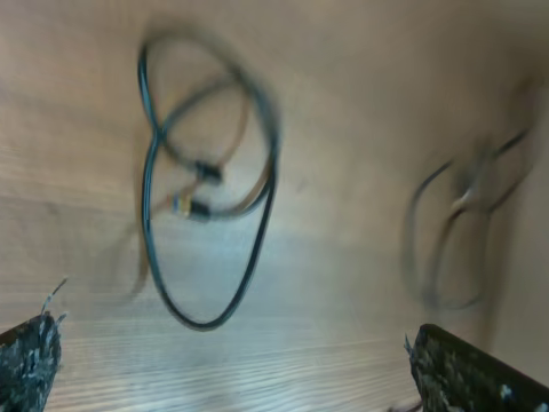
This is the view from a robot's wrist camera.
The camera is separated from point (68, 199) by 0.225 m.
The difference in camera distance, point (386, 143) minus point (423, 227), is -0.093 m.
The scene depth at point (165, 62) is 0.257 m.
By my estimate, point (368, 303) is 0.478 m from the camera.
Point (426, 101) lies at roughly 0.505 m from the camera.
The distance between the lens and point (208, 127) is 0.288 m.
